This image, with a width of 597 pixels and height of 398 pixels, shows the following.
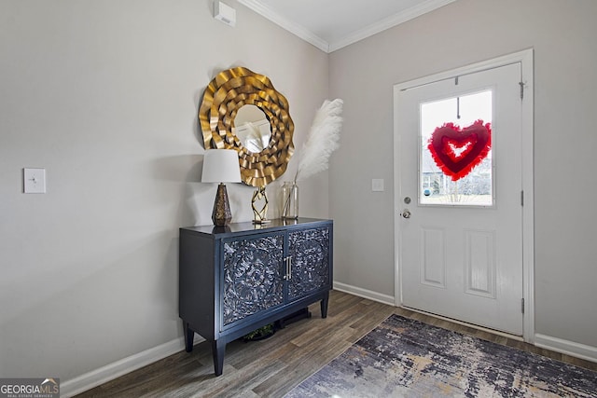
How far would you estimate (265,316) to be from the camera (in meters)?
1.97

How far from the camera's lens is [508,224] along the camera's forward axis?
2.15 metres

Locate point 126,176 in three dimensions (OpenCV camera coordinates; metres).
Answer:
(-1.03, -0.13, 1.76)

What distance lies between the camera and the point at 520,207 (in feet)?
6.88

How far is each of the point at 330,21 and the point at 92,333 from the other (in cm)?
303

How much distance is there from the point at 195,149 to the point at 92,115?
621mm

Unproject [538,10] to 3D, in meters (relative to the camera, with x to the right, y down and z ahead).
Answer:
(1.64, -1.29, 2.01)

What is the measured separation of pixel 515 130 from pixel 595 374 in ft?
5.18

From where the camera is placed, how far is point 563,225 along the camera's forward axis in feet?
6.38

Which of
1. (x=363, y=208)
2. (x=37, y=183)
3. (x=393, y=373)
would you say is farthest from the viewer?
(x=363, y=208)

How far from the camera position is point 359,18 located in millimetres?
2701

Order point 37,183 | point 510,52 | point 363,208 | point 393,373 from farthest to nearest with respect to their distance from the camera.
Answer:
point 363,208 → point 510,52 → point 393,373 → point 37,183

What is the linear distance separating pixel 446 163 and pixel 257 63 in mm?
1782

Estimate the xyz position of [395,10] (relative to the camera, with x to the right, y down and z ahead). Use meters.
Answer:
(0.86, -1.66, 2.59)

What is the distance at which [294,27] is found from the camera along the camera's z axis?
9.14ft

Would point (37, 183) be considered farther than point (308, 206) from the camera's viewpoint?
No

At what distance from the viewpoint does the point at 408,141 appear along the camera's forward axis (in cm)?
264

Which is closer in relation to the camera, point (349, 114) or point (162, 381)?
point (162, 381)

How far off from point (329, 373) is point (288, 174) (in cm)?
168

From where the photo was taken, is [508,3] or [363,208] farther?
[363,208]

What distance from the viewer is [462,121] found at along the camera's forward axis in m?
2.35

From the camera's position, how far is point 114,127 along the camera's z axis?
171cm

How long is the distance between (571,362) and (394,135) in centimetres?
201
